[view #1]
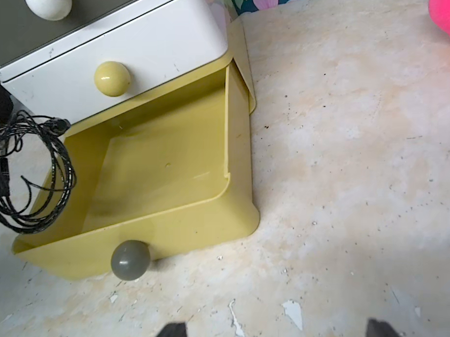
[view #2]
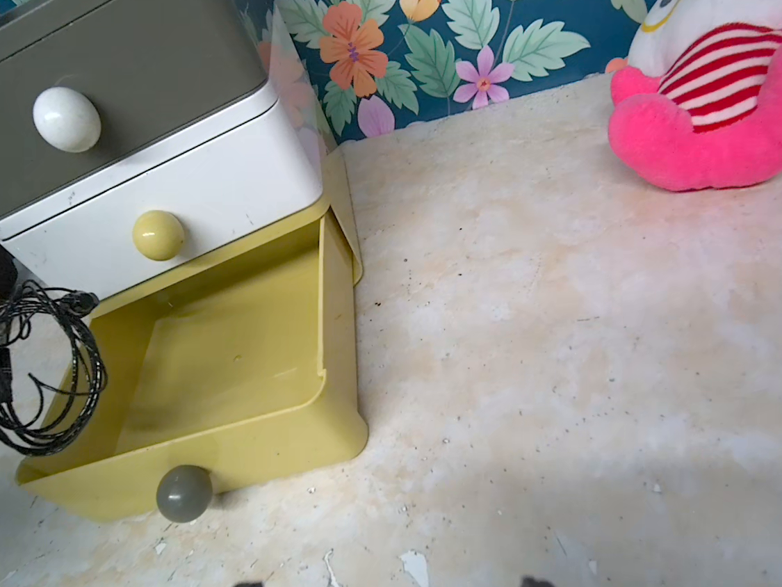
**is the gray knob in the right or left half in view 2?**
left

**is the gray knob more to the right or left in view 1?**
left

